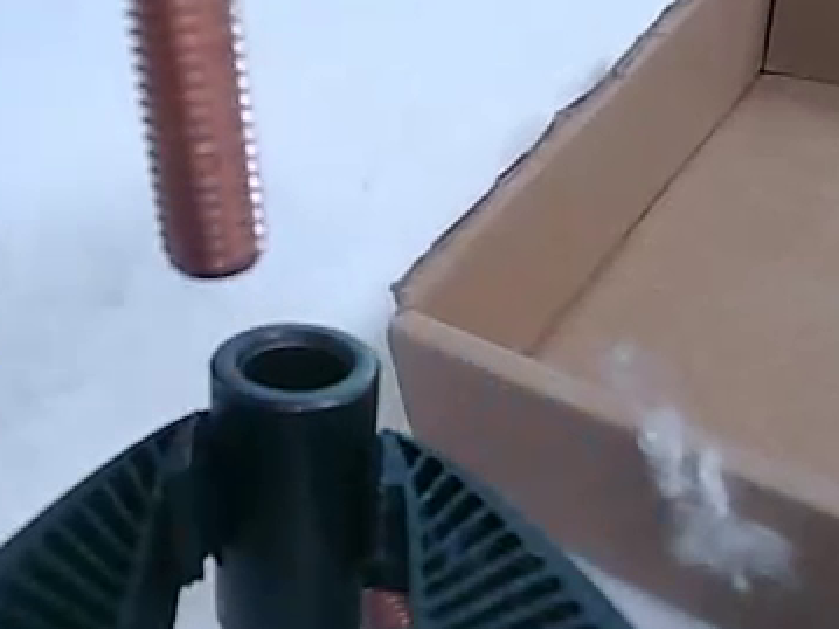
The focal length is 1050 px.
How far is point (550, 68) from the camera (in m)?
0.281
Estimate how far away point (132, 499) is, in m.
0.110
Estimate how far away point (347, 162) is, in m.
0.267
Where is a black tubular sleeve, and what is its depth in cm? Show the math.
Position in the image: (295, 538)
Edge pixels: (216, 492), (379, 492)
Apparent span = 379 - 216 = 163 px
Real span ≈ 1.9 cm
Distance from the camera = focal length × real span / apparent span = 1050 × 1.9 / 163 = 12.2 cm
